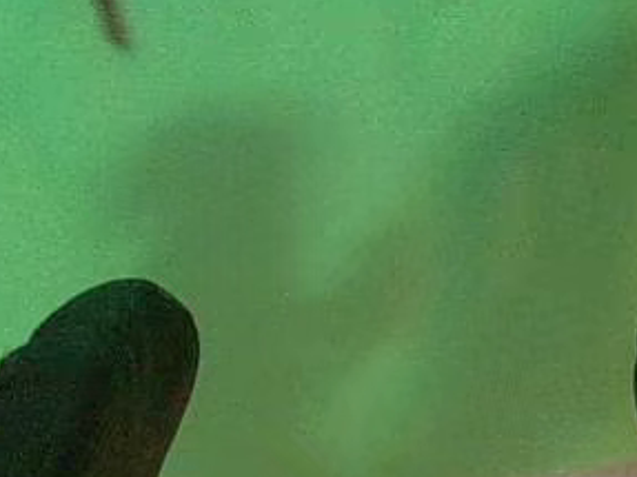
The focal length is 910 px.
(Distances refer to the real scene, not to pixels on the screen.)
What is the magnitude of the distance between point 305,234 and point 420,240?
1.46 inches

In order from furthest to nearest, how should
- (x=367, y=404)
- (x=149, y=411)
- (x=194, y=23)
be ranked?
1. (x=367, y=404)
2. (x=194, y=23)
3. (x=149, y=411)

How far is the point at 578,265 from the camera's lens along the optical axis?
0.982 feet

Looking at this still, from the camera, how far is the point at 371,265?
0.936 ft

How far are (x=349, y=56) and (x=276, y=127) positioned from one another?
0.094 ft

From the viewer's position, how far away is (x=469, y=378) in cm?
31.7

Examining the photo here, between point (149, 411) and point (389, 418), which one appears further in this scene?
point (389, 418)

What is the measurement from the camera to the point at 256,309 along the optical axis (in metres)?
0.287

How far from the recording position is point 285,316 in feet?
0.951

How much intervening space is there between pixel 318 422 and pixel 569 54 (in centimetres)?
15.0

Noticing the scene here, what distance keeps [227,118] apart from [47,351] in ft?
0.571

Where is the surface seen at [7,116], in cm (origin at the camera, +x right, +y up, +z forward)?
(-8.3, 3.2, 24.2)

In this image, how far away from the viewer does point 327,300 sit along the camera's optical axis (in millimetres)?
290

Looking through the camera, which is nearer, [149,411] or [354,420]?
[149,411]

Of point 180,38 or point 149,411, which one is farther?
point 180,38

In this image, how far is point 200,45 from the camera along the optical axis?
240mm

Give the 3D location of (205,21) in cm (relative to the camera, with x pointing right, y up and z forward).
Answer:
(-3.0, 5.7, 23.7)

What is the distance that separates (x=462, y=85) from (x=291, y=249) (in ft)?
0.233

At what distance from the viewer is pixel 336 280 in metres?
0.286

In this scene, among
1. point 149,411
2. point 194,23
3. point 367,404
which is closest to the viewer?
point 149,411

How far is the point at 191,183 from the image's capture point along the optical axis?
260 mm

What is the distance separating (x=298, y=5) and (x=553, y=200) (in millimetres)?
104

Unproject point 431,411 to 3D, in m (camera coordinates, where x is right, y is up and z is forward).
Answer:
(0.041, -0.063, 0.323)
